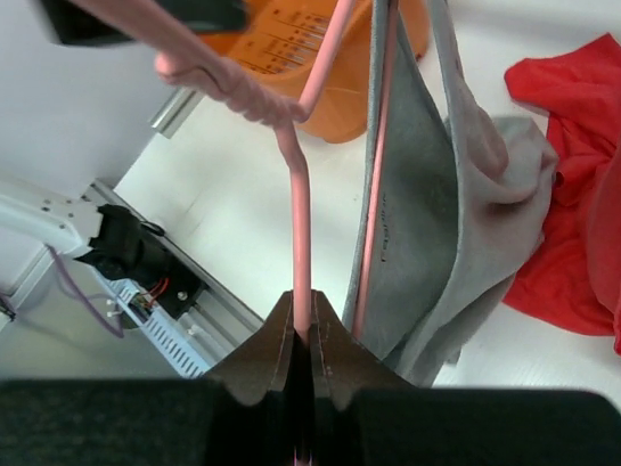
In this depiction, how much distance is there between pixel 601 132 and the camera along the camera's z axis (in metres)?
0.465

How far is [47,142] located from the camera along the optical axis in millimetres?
786

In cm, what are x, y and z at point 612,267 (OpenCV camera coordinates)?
(22.3, 2.5, 32.7)

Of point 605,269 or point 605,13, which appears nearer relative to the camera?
point 605,269

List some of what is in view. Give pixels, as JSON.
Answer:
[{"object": "pink hanger", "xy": [300, 221]}]

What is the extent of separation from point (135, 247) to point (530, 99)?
0.537m

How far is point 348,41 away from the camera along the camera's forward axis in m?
0.504

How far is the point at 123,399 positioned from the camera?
0.107ft

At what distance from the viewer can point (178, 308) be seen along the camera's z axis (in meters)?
0.639

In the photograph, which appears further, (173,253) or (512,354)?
(173,253)

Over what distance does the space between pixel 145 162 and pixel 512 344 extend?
2.287 feet

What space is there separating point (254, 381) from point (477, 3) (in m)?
0.720

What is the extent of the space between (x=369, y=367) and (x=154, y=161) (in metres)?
0.822

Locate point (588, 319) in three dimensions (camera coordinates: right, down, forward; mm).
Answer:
(263, 82, 417)

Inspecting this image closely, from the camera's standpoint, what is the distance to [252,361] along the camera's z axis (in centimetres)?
8.6

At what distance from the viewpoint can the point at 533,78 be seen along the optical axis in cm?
54.0

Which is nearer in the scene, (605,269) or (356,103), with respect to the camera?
(605,269)

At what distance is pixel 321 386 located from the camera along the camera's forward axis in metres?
0.071
